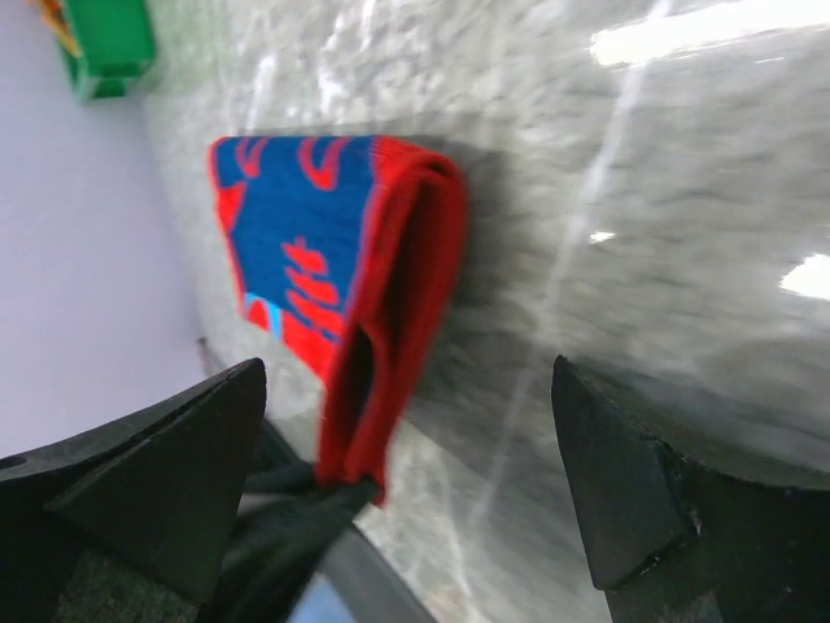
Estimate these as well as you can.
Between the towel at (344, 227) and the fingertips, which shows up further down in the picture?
The fingertips

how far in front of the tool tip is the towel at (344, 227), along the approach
About 75 mm

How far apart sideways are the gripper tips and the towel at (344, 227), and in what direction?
Left by 28 mm

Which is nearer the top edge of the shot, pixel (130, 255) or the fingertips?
Pixel (130, 255)

